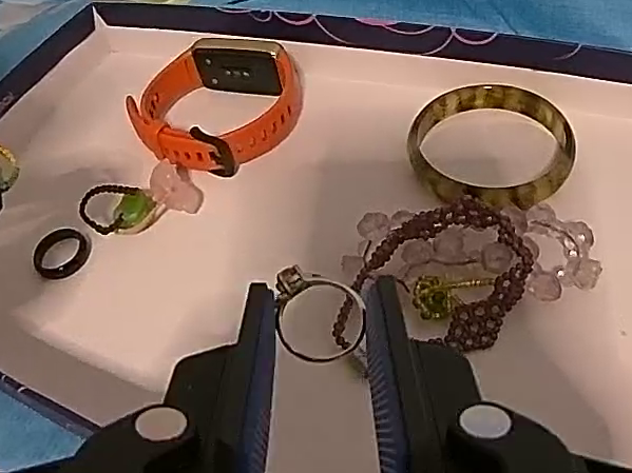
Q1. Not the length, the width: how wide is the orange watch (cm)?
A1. about 7 cm

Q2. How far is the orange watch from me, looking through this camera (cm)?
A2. about 28 cm

